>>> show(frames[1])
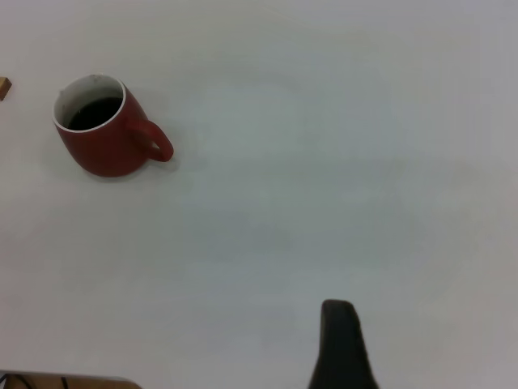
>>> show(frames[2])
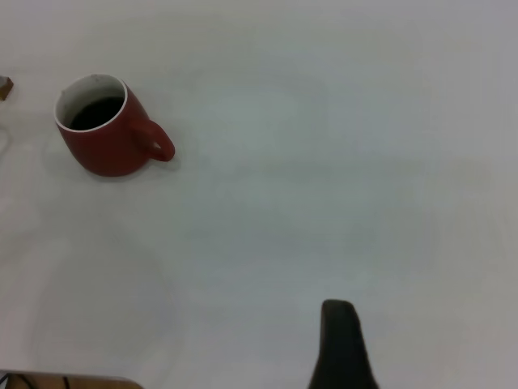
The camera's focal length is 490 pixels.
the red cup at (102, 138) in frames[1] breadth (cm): 11.4
